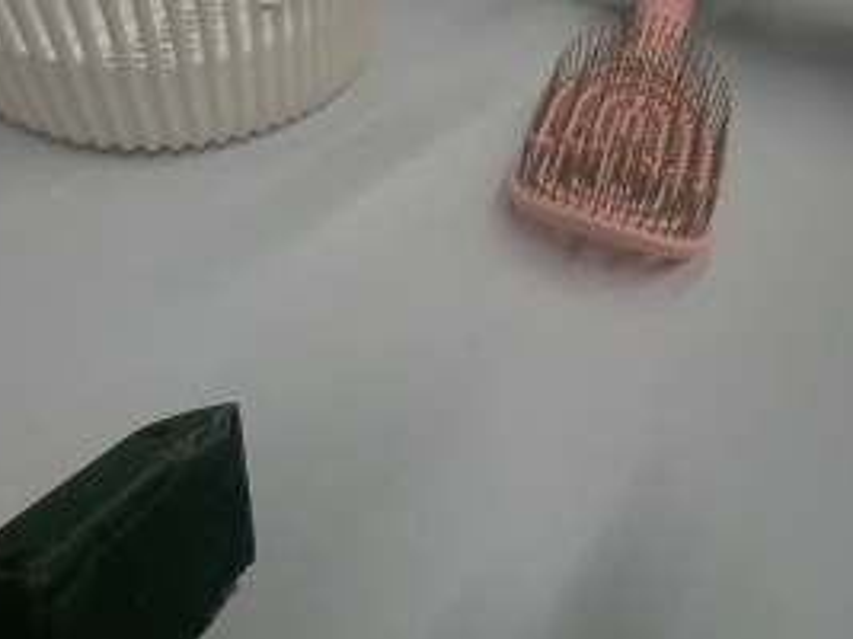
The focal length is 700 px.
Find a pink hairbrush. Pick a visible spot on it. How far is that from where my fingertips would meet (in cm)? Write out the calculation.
Where the fingertips would meet: at (583, 429), depth ≈ 11.4 cm
Pink hairbrush: at (614, 177), depth ≈ 24.6 cm
Forward = object depth − fingertip depth = 24.6 − 11.4 = 13.2 cm
Right of the fingertips ≈ 2.3 cm
Down from the fingertips ≈ -8.1 cm
Straight-line distance = √(forward² + right² + down²) = √(13.2² + 2.3² + (-8.1)²) = 15.7 cm
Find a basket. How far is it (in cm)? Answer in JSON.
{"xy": [113, 71], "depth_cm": 20.0}
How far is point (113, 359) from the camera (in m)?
0.177
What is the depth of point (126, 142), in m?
0.219
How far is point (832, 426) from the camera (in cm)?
20.5
